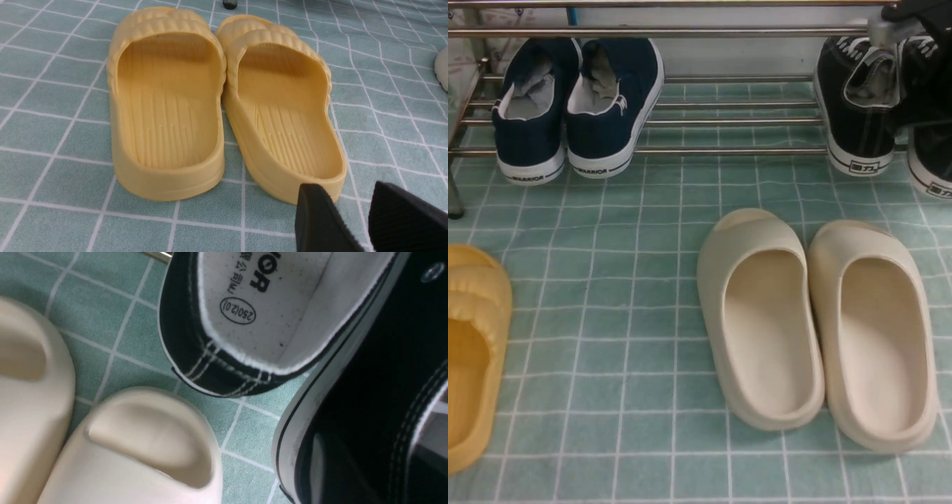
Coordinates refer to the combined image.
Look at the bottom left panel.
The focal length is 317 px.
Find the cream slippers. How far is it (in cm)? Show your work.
Position in the image: (140, 447)
Endpoints: (65, 445), (218, 445)
Apparent span = 218 − 65 = 153 px
True span ≈ 9.3 cm
Distance from the camera = focal length × true span ÷ apparent span = 317 × 9.3 ÷ 153 = 19.3 cm
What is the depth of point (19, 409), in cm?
16.7
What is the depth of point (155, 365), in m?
0.215
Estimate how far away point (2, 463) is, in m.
0.159
